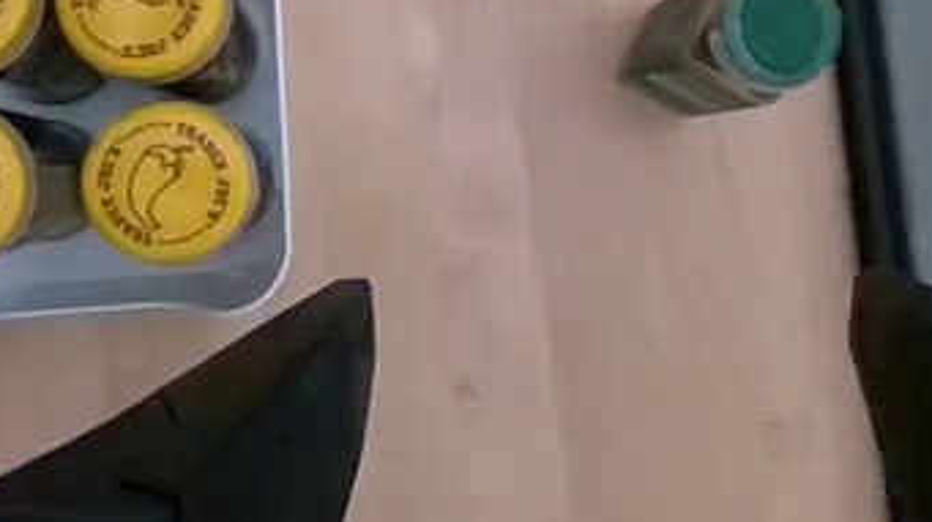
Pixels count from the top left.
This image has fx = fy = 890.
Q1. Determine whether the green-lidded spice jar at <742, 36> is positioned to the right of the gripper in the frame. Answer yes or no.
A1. Yes

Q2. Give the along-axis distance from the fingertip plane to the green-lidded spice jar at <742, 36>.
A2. Approximately 21.0 centimetres

